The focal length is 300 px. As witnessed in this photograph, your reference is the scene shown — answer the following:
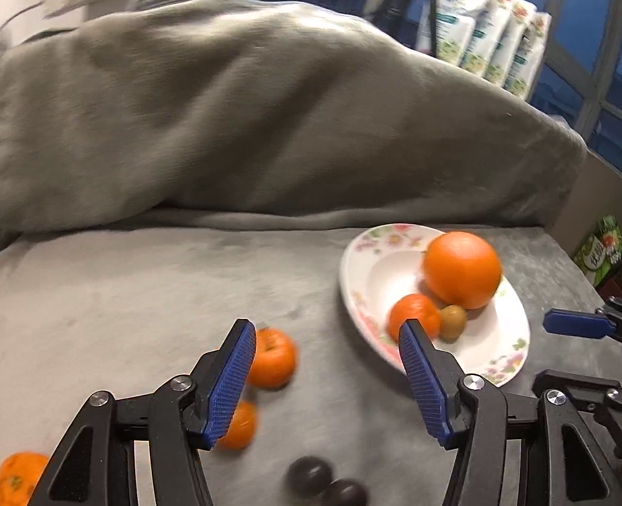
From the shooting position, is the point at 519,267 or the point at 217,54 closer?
the point at 217,54

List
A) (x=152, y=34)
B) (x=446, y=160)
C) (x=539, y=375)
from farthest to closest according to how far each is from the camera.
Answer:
(x=446, y=160) > (x=152, y=34) > (x=539, y=375)

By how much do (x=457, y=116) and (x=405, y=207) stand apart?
0.12 metres

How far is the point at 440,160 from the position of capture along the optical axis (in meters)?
0.29

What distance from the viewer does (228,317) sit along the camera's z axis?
0.673ft

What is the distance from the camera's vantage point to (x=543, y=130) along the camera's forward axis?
0.29 m

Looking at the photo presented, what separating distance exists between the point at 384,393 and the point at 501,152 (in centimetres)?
31.4

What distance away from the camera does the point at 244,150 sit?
0.782 feet

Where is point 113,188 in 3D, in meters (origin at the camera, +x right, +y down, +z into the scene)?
(-0.173, -0.055, 0.213)

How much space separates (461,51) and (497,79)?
0.361ft

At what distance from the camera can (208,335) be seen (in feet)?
0.63

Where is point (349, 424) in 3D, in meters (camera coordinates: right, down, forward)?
(0.023, 0.106, 0.161)

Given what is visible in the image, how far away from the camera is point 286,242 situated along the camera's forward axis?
277 mm

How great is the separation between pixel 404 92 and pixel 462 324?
204 mm

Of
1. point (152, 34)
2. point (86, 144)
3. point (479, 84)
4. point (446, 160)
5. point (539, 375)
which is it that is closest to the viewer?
point (539, 375)

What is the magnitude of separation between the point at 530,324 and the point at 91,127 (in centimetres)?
45.8

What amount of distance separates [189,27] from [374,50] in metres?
0.15

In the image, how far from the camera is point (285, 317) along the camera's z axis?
21.5 cm

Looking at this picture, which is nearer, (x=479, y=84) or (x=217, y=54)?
(x=217, y=54)

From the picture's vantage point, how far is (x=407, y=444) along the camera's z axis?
0.15 m

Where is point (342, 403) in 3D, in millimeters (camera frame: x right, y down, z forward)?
(19, 96, 172)

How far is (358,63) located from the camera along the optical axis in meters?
0.21

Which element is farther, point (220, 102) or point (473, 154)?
point (473, 154)
